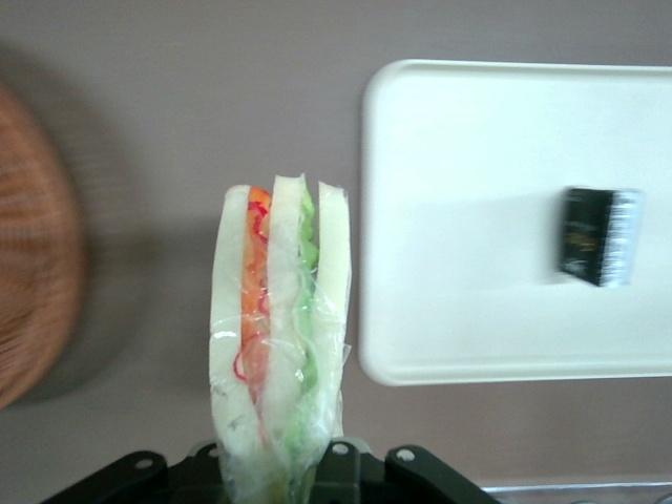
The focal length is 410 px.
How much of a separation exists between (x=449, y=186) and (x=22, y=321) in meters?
0.341

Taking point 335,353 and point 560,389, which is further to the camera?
point 560,389

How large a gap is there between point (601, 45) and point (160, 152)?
14.07 inches

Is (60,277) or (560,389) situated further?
(560,389)

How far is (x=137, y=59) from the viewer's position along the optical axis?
302 millimetres

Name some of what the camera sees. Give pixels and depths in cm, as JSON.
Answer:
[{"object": "cream-beige tray", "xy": [473, 210], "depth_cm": 33.7}, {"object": "small black-white block", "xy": [599, 236], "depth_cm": 29.3}, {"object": "sandwich", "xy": [278, 336], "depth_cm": 11.5}, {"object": "round reddish-brown wicker basket", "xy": [32, 285], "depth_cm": 30.0}]

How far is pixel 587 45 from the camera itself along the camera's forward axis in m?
0.320

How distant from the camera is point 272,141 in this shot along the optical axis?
1.050 feet

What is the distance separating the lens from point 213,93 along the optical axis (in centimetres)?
31.1

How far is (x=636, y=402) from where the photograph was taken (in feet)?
1.257

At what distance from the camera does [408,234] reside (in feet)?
1.108

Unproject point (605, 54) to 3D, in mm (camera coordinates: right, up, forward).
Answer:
(212, 162, 322)

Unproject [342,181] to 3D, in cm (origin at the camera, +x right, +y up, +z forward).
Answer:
(0.3, 6.2, 32.8)

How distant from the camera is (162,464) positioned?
0.107 meters

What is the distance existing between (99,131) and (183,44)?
92 mm

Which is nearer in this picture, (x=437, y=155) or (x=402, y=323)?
(x=437, y=155)

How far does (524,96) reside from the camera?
12.70 inches

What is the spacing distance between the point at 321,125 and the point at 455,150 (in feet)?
0.356
